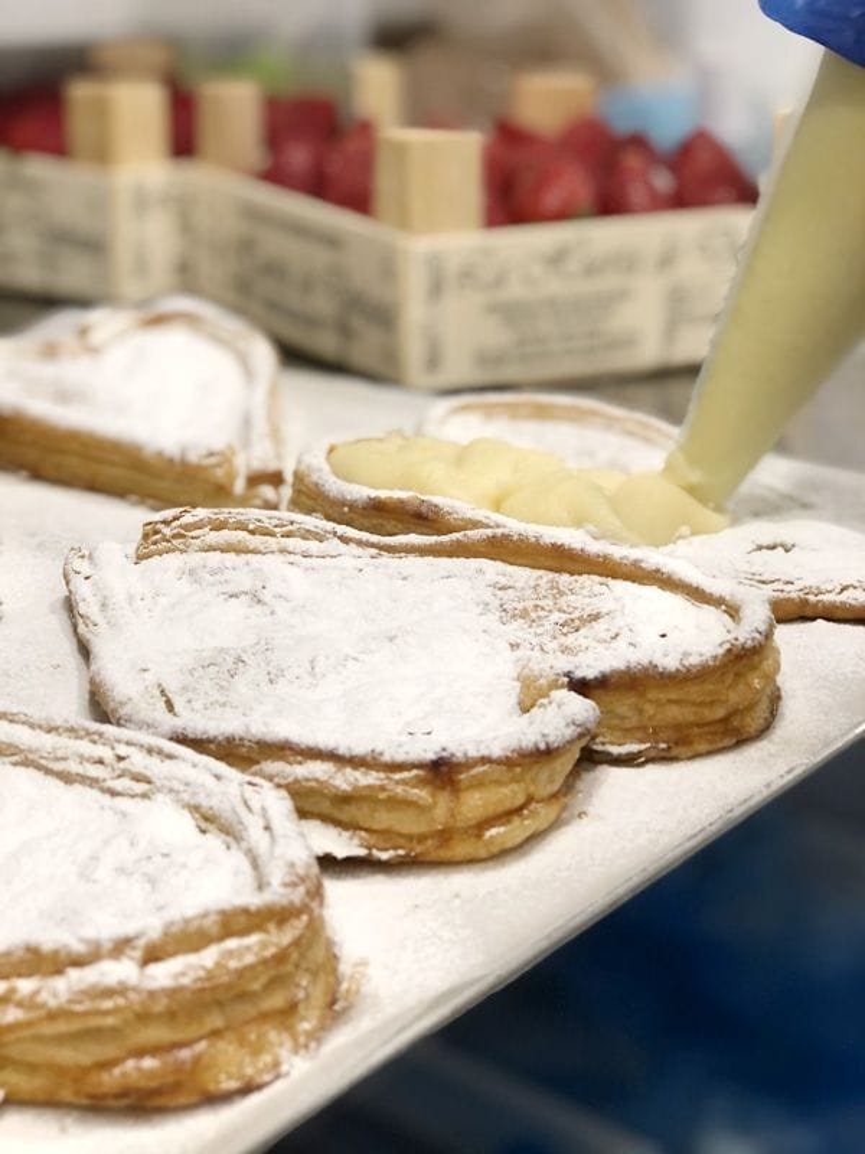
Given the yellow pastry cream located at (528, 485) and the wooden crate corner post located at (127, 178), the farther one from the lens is the wooden crate corner post.
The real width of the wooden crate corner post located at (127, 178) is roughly 3.8 centimetres.
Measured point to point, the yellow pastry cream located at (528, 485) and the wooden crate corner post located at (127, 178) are 33.5 centimetres apart.
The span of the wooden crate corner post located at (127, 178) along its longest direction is 8.6 centimetres.
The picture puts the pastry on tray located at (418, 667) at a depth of 61.9 centimetres.
